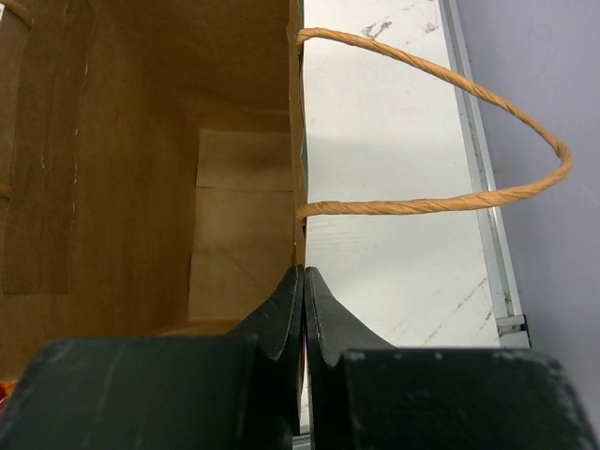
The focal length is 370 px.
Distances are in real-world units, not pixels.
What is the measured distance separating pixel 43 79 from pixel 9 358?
129 mm

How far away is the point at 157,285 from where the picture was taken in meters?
0.30

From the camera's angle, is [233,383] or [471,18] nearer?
[233,383]

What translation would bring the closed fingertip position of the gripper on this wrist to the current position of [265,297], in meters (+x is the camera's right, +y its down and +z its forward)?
(-0.042, 0.051, 0.233)

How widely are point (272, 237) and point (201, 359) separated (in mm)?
362

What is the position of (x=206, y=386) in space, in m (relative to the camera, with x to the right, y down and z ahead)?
(-0.009, 0.013, 0.032)

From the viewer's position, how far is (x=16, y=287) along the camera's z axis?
0.536 ft

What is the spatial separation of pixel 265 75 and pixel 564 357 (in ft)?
1.38

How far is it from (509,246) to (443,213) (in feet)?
0.35

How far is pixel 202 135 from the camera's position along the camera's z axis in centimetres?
38.9

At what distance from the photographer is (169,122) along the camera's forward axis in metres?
0.31

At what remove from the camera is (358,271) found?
1.337ft

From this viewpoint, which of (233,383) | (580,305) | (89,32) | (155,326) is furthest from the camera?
(580,305)

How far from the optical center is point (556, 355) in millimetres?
406

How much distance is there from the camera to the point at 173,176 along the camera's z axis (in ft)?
1.08

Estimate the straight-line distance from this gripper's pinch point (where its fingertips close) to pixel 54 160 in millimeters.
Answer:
140

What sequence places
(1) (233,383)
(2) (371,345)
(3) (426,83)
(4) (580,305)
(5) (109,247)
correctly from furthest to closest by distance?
(3) (426,83), (4) (580,305), (5) (109,247), (2) (371,345), (1) (233,383)

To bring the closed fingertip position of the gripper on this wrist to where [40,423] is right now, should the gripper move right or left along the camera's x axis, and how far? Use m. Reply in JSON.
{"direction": "left", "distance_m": 0.020}

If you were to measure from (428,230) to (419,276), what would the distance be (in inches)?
2.13

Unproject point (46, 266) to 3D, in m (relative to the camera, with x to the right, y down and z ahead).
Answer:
(-0.129, 0.018, 0.179)

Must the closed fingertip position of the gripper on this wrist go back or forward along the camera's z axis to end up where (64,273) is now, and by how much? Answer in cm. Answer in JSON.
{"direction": "forward", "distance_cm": 4.1}

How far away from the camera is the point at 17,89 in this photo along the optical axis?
0.529 ft

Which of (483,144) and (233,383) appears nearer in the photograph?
(233,383)

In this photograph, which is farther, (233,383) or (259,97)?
(259,97)

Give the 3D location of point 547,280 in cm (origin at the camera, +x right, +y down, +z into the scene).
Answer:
(26.8, 5.6, 40.8)

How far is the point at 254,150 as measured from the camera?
40.1cm

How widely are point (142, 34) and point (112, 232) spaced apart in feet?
0.42
